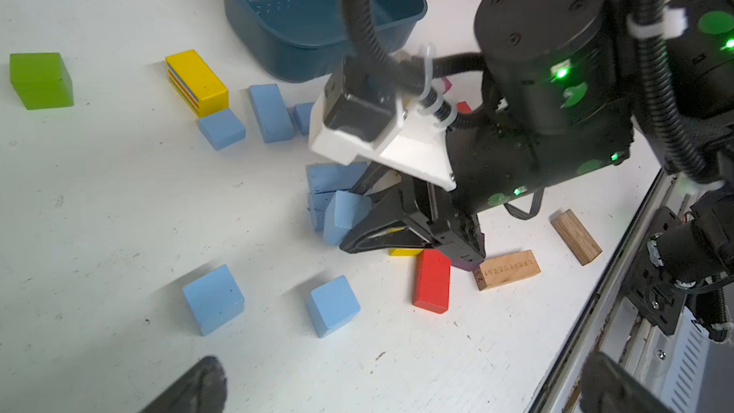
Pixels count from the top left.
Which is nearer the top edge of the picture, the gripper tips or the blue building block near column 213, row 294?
the blue building block near column 213, row 294
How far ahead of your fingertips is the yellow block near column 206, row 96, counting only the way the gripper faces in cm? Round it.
26
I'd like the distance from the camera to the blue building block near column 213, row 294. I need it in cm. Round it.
25
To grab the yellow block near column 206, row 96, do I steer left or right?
left
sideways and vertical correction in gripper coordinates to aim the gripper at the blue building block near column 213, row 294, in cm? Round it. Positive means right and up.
[-13, -10]
